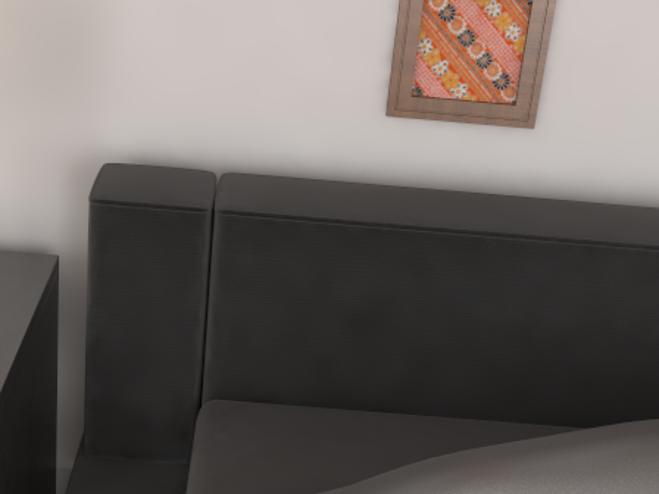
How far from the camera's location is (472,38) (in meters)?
1.73

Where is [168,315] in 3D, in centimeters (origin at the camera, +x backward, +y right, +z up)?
(-167, -21, -9)

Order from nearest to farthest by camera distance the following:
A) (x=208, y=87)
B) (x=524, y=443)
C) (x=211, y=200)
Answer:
(x=524, y=443)
(x=211, y=200)
(x=208, y=87)

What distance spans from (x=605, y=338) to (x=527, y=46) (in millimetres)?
395

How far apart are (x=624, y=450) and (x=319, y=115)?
0.64 metres

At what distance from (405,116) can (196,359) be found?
16.8 inches

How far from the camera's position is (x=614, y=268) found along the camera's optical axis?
1.65m

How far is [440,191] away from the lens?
5.69ft

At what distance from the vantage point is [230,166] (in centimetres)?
179

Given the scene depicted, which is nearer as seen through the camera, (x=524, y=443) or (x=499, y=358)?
(x=524, y=443)

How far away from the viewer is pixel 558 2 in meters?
1.71

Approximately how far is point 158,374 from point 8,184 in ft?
1.14

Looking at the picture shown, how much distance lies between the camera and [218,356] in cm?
169

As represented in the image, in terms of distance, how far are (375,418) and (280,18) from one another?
54 centimetres

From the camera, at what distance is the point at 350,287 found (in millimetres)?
1656

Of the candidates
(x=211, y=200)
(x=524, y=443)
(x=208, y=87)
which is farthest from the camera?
(x=208, y=87)

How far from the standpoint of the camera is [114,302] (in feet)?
5.44

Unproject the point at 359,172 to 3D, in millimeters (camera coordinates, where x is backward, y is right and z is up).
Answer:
(-1797, 41, 102)

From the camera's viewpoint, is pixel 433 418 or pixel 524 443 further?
pixel 433 418

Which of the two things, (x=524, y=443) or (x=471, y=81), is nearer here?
(x=524, y=443)

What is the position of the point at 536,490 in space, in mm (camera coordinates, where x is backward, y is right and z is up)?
(-1285, 204, -240)

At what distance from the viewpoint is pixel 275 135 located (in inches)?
69.8

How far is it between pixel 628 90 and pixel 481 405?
463 mm
